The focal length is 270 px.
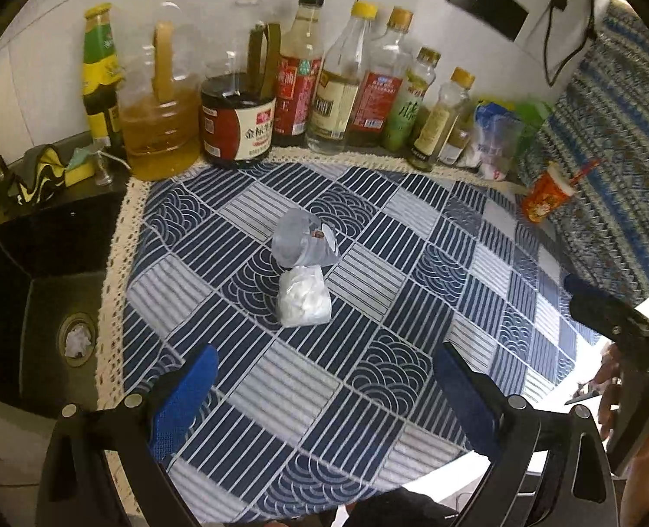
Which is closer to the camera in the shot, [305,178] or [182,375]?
[182,375]

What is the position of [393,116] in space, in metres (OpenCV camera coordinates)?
(0.115, -0.247, 0.392)

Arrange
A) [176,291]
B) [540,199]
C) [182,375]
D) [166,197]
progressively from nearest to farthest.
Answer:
1. [182,375]
2. [176,291]
3. [166,197]
4. [540,199]

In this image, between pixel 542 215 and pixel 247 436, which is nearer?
pixel 247 436

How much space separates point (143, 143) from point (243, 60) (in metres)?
0.160

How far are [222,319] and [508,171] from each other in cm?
67.5

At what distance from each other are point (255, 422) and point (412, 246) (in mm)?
273

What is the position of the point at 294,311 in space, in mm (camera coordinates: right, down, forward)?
(-25, 41, 223)

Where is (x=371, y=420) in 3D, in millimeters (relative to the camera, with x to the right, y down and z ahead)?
(43, 144, 213)

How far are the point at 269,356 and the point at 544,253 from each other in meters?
0.545

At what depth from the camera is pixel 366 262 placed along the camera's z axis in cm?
30.5

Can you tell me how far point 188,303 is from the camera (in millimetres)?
235

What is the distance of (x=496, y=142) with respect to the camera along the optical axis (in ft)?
1.401

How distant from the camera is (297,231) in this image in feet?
0.844

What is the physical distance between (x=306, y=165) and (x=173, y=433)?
0.369 metres

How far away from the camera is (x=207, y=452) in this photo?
0.550 ft

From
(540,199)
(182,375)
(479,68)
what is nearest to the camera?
(182,375)

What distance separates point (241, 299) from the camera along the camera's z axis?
25.1 centimetres

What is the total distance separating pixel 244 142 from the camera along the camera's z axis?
12.09 inches

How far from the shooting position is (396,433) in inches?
8.25

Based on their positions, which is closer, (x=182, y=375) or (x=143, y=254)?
(x=182, y=375)

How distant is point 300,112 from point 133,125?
22.9 cm

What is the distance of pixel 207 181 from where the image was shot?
0.320 metres
